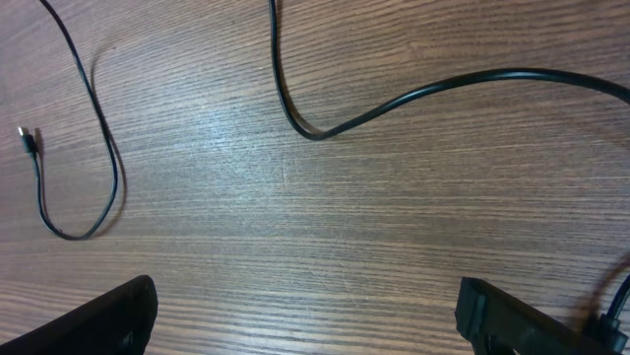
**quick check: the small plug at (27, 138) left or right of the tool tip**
The answer is left.

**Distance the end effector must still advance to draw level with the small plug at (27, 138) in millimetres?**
It's 198 mm.

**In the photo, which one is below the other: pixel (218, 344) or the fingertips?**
Pixel (218, 344) appears below the fingertips in the photo.

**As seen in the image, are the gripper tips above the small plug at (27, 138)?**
No.

